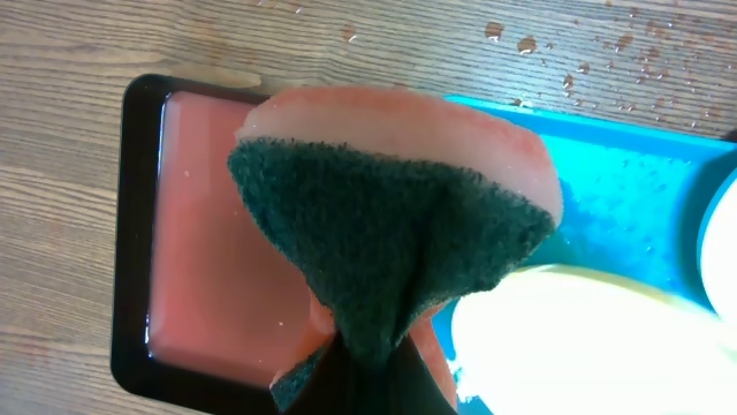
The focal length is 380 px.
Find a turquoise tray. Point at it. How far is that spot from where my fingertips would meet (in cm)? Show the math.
Where the fingertips would meet: pixel (366, 341), depth ~ 9.5 cm
Turquoise tray: pixel (643, 174), depth ~ 27.9 cm
Ahead = object depth - fingertip depth = 27.9 - 9.5 = 18.4 cm
Right of the fingertips ~ 20.7 cm
Down from the fingertips ~ -5.9 cm
Distance = sqrt(ahead**2 + right**2 + down**2) = sqrt(18.4**2 + 20.7**2 + (-5.9)**2) = 28.3 cm
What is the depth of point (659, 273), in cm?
29.1
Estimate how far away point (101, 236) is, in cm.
34.5
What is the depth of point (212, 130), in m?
0.310
